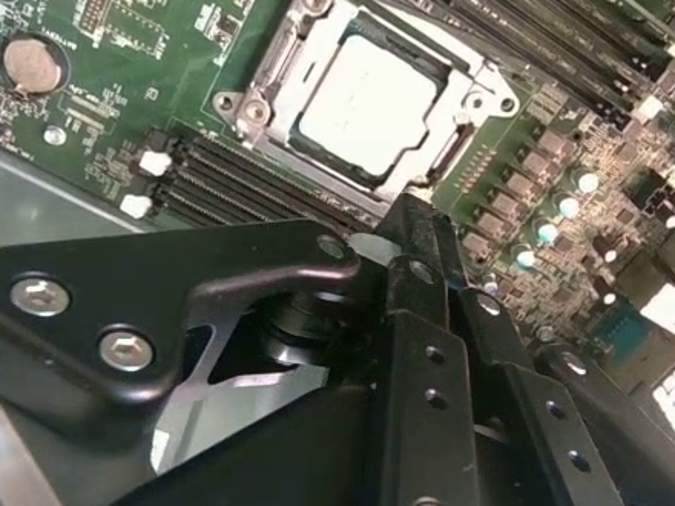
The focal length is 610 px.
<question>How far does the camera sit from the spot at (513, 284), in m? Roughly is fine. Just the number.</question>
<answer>0.28</answer>
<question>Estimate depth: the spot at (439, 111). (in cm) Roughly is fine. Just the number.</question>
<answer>23</answer>
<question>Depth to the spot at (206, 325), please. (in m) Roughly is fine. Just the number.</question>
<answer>0.09</answer>
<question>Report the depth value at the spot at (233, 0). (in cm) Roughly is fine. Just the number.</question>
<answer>23</answer>
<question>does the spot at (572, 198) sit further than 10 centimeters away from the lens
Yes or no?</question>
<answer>Yes.</answer>
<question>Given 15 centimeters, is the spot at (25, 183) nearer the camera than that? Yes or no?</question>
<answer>No.</answer>
